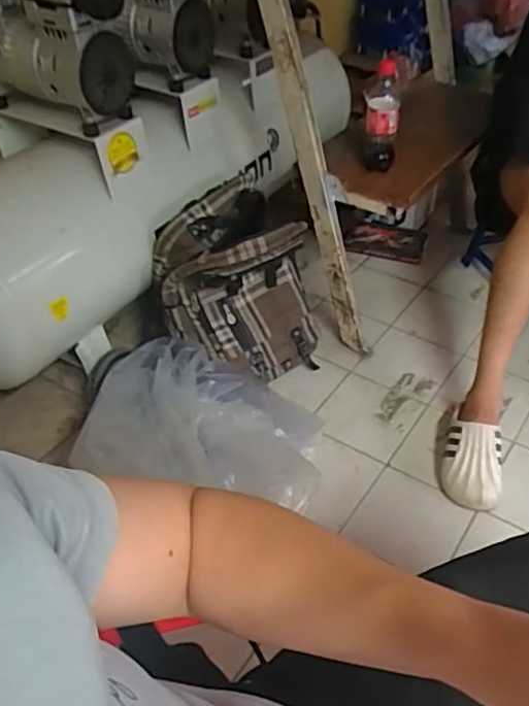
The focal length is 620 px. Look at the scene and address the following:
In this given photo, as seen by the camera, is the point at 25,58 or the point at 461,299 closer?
the point at 25,58

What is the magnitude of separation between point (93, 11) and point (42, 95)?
189mm

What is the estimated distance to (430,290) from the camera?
156.7cm

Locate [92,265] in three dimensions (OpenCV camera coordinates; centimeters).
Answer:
(-27.5, -13.8, 105.2)

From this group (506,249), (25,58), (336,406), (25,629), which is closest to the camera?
(25,629)

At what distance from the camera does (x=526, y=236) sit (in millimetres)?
1060

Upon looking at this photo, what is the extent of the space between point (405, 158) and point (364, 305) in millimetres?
410

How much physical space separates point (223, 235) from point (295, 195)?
33.4 cm

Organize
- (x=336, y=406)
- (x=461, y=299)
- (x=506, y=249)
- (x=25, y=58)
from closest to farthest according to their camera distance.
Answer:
(x=25, y=58)
(x=506, y=249)
(x=336, y=406)
(x=461, y=299)

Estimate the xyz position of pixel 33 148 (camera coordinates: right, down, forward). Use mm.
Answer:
(-365, -322, 1069)

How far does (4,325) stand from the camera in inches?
41.48

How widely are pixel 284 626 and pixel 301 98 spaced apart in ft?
3.149

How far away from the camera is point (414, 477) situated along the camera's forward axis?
1.167 meters

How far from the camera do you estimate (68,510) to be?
0.293m

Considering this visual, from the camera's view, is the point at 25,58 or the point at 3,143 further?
the point at 3,143

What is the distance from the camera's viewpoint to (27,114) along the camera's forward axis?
42.60 inches

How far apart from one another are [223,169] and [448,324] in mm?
629

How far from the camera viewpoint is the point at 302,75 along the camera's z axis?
107.0 centimetres

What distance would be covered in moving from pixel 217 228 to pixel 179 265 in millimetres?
98

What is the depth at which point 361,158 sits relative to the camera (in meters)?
1.227

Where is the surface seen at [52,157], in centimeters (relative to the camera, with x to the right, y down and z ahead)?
(-33.6, -30.9, 106.6)

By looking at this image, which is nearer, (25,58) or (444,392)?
(25,58)

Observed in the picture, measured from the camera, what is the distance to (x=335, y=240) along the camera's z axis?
1246 millimetres
